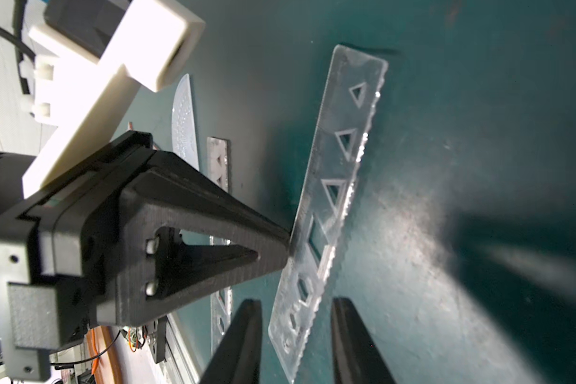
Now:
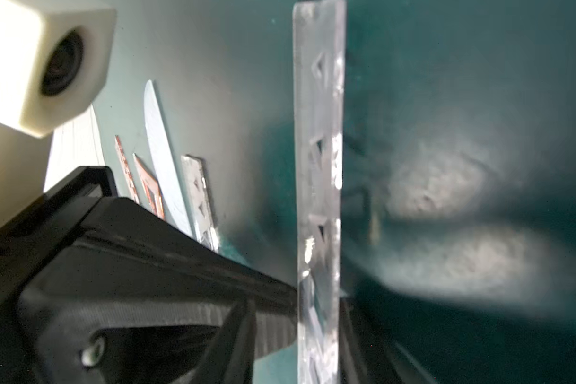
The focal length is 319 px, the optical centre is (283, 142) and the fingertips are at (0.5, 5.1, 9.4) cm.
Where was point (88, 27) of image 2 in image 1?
[192, 31]
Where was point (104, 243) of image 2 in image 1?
[166, 175]
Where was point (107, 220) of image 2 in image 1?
[164, 163]
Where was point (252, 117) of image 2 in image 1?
[273, 118]
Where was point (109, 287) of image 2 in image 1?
[174, 199]
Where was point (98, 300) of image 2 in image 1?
[168, 205]
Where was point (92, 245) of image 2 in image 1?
[159, 174]
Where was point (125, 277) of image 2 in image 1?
[182, 196]
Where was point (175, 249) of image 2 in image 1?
[210, 190]
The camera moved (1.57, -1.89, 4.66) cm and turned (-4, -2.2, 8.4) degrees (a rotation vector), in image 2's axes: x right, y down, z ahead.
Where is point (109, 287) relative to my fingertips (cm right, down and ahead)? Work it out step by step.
Match in image 1: (174, 199)
Lens distortion: small
With the camera's turn undone = (174, 199) rotated by (4, 2.2, -8.4) degrees = (196, 190)
Parallax in y = 190 - 287 = -97 px
Pixels from centre = 190 - 142 = 48 px
Depth = (focal length × move down - pixels from centre × move ahead) / parallax = (319 × (-1.89) - 48 × 4.66) / (-97) = (-602.91 - 223.68) / (-97) = -826.59 / (-97) = 8.5 cm
Right of the camera ≈ -4.7 cm
Down from the camera ≈ 3.6 cm
From the fingertips = (right, down, depth) - fingertips = (-4.7, 3.6, 8.5) - (0.5, 5.1, 9.4) = (-5.2, -1.5, -0.9) cm
If I closed now, would that point be between the fingertips? no
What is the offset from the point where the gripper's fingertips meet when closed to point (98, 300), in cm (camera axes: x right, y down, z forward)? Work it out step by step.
Match in image 1: (168, 205)
Lens distortion: small
With the camera's turn undone = (168, 205) rotated by (4, 2.2, -8.4) degrees = (192, 196)
Parallax in y = 196 - 300 = -104 px
Pixels from centre = 196 - 142 = 54 px
Depth = (focal length × move down - pixels from centre × move ahead) / parallax = (319 × (-1.89) - 54 × 4.66) / (-104) = (-602.91 - 251.64) / (-104) = -854.55 / (-104) = 8.2 cm
Right of the camera ≈ -4.8 cm
Down from the camera ≈ 3.8 cm
From the fingertips = (right, down, depth) - fingertips = (-4.8, 3.8, 8.2) - (0.5, 5.1, 9.4) = (-5.3, -1.3, -1.2) cm
If I closed now, would that point be between the fingertips? no
